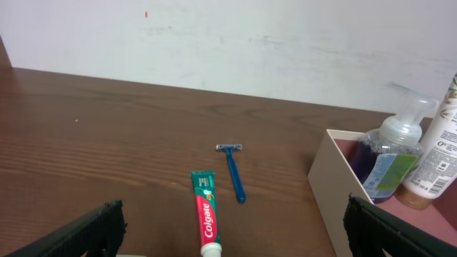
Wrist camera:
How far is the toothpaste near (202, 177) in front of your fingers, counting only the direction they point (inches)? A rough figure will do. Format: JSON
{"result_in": 8}
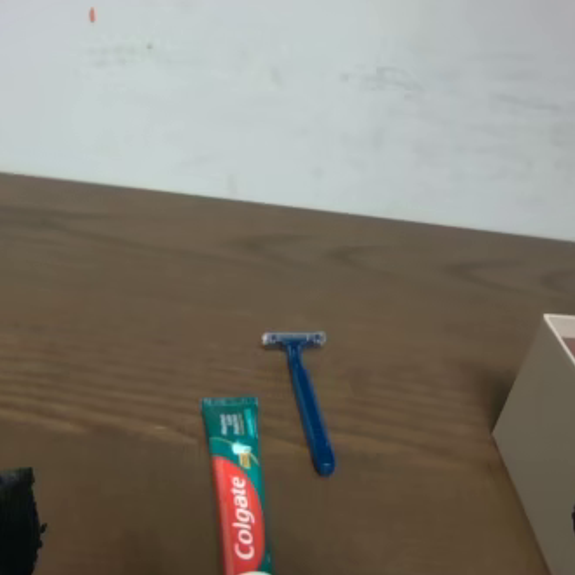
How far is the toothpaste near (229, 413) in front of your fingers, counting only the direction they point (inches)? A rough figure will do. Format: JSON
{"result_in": 8}
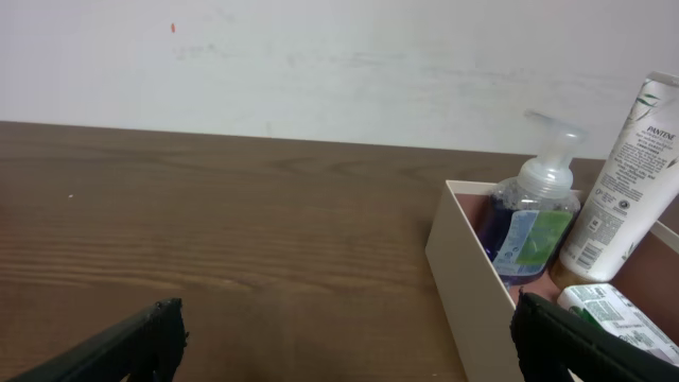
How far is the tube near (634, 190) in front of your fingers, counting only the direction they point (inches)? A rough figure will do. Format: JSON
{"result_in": 7}
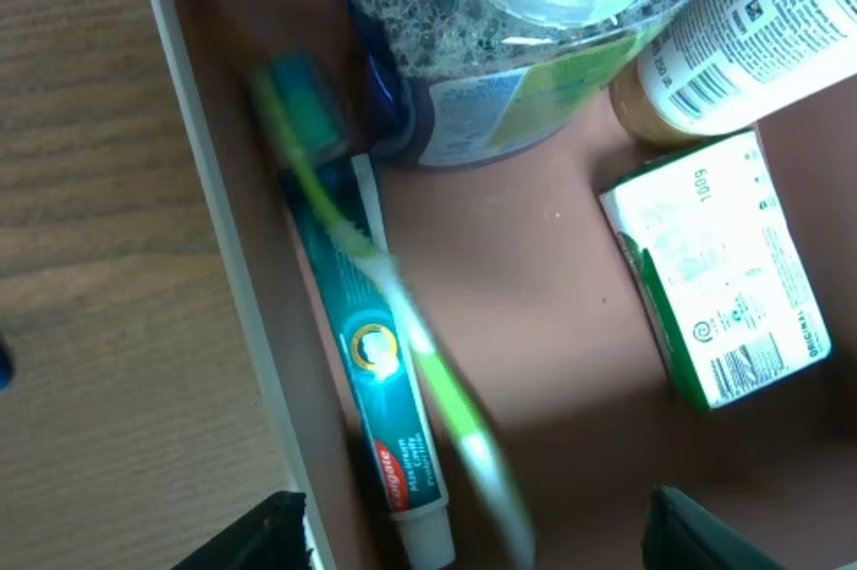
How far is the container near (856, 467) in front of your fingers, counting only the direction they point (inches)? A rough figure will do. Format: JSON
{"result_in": 3}
